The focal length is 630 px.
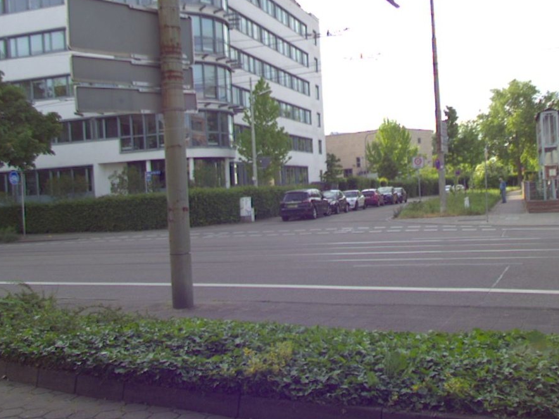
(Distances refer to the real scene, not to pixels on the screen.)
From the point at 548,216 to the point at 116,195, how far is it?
25.1m

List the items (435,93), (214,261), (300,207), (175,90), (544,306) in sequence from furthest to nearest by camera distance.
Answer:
(300,207) > (435,93) > (214,261) > (175,90) > (544,306)

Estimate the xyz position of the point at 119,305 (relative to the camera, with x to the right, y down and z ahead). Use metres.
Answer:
(-2.65, 1.54, 10.68)

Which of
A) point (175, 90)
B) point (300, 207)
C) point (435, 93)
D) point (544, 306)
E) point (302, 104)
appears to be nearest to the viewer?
point (544, 306)

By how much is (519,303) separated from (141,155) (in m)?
35.4

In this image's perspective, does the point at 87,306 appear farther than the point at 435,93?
No

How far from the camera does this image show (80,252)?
2348cm

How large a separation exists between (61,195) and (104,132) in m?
5.29

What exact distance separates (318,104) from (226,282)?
204 feet

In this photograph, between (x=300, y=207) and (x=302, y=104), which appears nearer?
(x=300, y=207)

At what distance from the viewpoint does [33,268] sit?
18.3 m

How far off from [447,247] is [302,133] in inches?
2011

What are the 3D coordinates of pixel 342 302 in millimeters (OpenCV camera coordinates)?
(1003, 1434, 9998)

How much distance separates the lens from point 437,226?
25.9m

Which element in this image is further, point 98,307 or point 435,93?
point 435,93

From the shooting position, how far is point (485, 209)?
31.3 meters

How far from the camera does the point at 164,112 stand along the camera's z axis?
936cm

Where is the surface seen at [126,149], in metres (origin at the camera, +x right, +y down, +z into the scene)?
(-10.92, -4.19, 45.60)

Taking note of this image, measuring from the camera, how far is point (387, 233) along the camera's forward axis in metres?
23.5

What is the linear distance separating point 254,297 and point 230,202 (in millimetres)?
22982

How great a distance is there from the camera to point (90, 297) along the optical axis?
1210 cm

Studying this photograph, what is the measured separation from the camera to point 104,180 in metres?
43.9

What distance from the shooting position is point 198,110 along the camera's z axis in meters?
10.1
